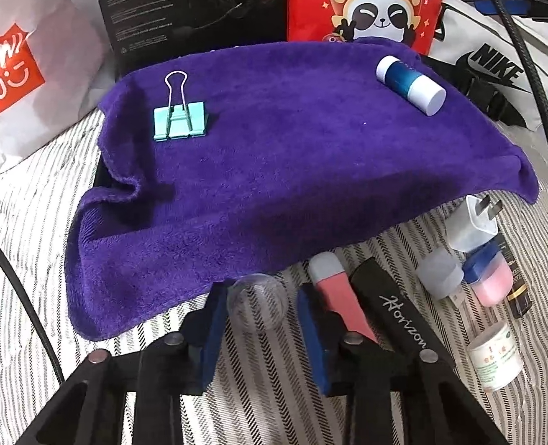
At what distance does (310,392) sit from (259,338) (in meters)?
0.037

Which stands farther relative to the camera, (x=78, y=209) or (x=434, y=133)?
(x=434, y=133)

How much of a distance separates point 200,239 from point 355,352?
7.4 cm

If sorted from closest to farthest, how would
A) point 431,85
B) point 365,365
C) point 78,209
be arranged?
1. point 365,365
2. point 78,209
3. point 431,85

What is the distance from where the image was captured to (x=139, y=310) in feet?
0.375

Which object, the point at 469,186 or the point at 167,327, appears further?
the point at 469,186

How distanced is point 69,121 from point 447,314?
1.265 feet

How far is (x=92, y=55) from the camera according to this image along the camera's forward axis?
186 millimetres

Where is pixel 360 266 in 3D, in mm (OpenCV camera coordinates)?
(44, 22, 125)

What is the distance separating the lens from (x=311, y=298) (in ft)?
0.336

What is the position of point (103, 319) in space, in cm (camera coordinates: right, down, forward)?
(-9.2, 5.3, 10.9)

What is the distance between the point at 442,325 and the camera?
0.374 ft

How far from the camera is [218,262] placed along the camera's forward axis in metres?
0.114

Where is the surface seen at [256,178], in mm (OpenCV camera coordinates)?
(-11, -28, 160)

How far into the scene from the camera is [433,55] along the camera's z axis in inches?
11.21

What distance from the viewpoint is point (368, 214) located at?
4.82 inches

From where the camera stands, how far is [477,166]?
131 mm

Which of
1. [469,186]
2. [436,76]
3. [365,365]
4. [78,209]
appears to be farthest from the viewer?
[436,76]

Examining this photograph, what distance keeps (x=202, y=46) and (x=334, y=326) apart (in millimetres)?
305

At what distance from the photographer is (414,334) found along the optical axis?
103mm

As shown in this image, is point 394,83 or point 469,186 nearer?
point 469,186

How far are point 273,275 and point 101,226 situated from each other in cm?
9.2

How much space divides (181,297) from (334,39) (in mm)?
318
